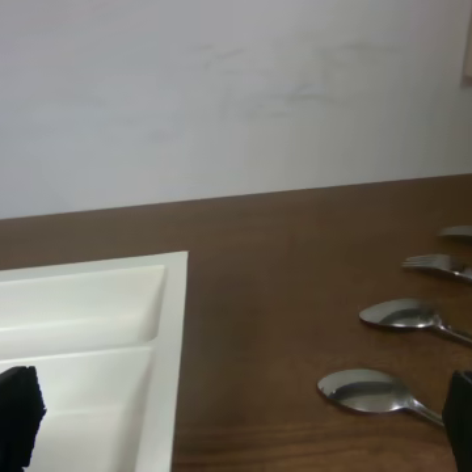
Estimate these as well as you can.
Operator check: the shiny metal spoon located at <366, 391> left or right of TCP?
right
